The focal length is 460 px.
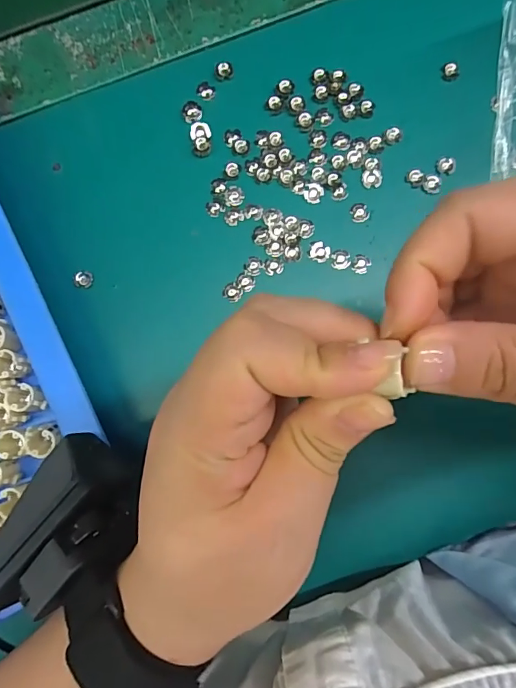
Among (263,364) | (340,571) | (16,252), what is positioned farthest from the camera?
(340,571)

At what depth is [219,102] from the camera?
26.1 centimetres

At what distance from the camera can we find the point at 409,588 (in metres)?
0.20

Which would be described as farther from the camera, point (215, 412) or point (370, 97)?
point (370, 97)

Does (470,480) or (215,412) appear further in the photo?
(470,480)

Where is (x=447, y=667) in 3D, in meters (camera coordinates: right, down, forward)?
(0.061, 0.104, 0.147)

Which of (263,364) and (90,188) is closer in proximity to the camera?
(263,364)

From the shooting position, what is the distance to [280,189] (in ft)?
0.84

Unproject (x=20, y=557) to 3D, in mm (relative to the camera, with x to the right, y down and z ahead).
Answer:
(-85, 76, 163)

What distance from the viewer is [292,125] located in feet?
0.85

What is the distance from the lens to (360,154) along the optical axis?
0.26 meters

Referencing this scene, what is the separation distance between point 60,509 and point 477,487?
0.22m

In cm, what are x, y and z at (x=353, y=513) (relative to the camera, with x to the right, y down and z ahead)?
(5.3, 9.5, 25.6)

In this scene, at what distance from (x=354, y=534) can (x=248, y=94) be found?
254mm

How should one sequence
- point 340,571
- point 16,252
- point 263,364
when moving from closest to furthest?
point 263,364 → point 16,252 → point 340,571

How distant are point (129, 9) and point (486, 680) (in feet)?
1.17

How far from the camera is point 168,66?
10.36 inches

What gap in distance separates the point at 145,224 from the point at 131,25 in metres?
0.12

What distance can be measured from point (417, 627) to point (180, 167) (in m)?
0.24

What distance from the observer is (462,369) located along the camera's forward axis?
0.12 meters

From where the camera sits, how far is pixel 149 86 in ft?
0.86

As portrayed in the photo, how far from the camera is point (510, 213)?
11.5 cm

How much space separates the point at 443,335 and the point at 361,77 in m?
0.20
